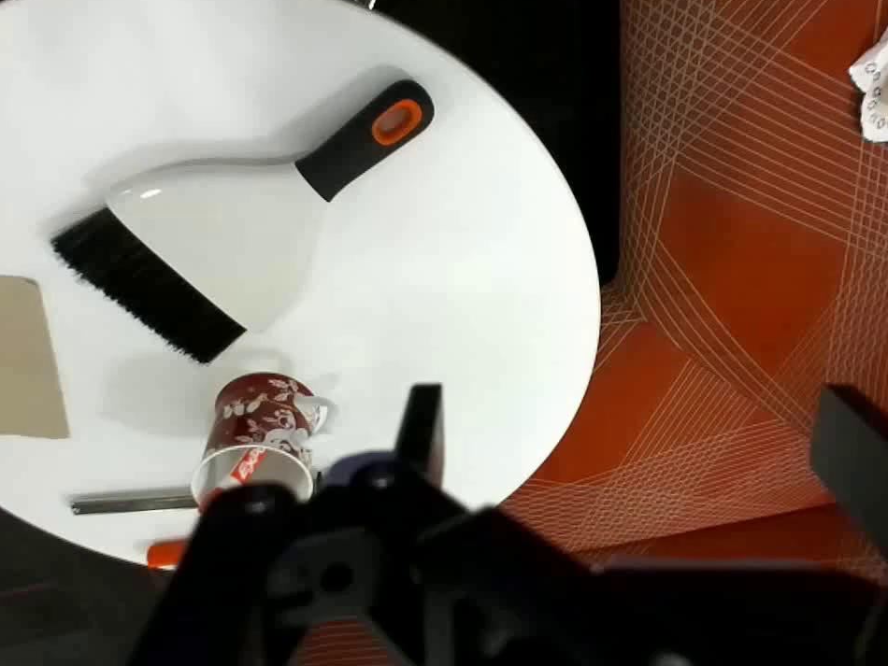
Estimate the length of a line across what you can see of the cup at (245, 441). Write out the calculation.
Physical span ≈ 8.7 cm
Opposite edges: (210, 432), (312, 460)
Span in the image = √((312 − 210)² + (460 − 432)²) = 106 px
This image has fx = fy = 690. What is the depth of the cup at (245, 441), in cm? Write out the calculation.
Distance from the camera = focal length × physical span ÷ span in the image = 690 × 8.7 ÷ 106 = 56.6 cm
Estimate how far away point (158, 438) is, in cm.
62.3
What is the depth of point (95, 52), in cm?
43.3
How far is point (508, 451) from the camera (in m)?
0.704
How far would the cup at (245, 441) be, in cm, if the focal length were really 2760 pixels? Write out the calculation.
Distance from the camera = focal length × physical span ÷ span in the image = 2760 × 8.7 ÷ 106 = 226.5 cm
